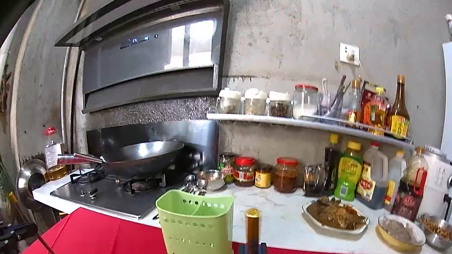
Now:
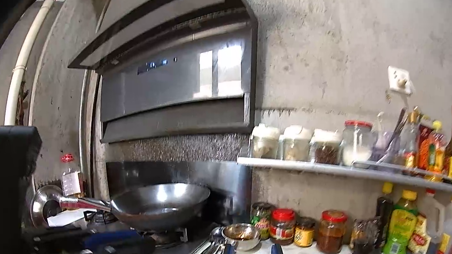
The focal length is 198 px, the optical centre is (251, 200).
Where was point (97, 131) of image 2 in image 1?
[78, 103]
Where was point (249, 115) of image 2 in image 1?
[217, 81]
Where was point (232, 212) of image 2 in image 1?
[201, 163]
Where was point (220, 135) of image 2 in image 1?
[192, 98]
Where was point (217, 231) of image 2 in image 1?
[190, 177]
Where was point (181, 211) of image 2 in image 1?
[161, 157]
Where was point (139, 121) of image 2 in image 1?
[121, 90]
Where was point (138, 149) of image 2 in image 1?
[119, 115]
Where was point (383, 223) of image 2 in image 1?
[331, 168]
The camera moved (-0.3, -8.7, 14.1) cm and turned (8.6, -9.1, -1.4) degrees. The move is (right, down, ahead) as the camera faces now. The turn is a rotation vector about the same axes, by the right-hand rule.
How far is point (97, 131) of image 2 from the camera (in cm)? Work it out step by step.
Same point in image 1: (78, 103)
Lens distortion: too large to triangulate
Estimated depth ≈ 93.2 cm
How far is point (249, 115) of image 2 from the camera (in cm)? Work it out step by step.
Same point in image 1: (217, 81)
Lens distortion: too large to triangulate
Estimated depth ≈ 60.9 cm
